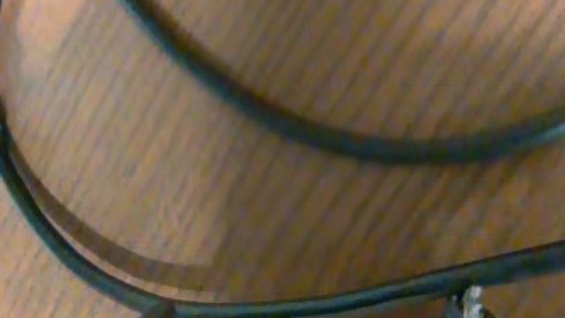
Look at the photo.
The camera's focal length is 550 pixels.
distance from camera to the spot at (x=105, y=104)? -> 5.2 inches.
Depth estimate for the spot at (x=552, y=232), please. -> 3.6 inches.
Check whether the distance from the camera to the spot at (x=97, y=34) exceeds 3.6 inches. (yes/no) -> Yes.
Please identify which of the spot at (x=329, y=176) and the spot at (x=105, y=5) is nearest the camera. -> The spot at (x=329, y=176).
